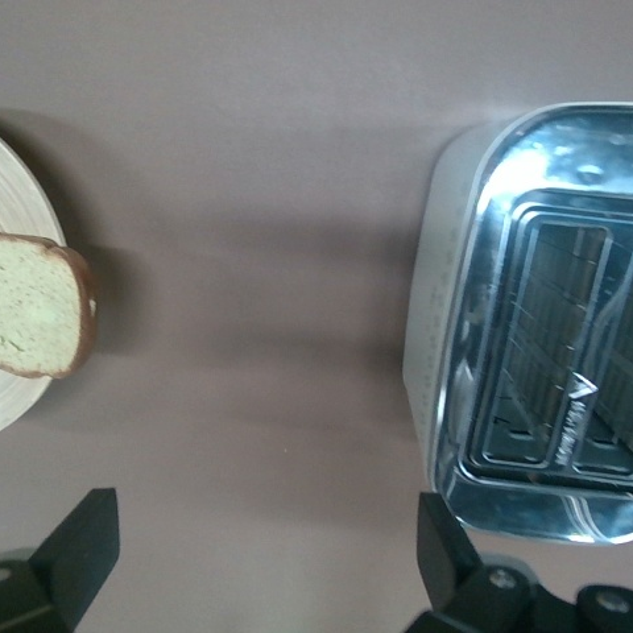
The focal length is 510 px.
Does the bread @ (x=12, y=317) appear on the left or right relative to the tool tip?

left

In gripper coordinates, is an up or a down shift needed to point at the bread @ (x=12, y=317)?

up

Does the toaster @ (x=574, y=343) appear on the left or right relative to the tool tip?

right

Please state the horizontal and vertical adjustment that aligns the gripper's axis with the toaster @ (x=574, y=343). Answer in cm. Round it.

16 centimeters to the right, then 3 centimeters up

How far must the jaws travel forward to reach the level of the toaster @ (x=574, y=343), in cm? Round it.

about 12 centimeters

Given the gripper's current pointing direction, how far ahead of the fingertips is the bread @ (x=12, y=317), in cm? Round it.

about 28 centimeters

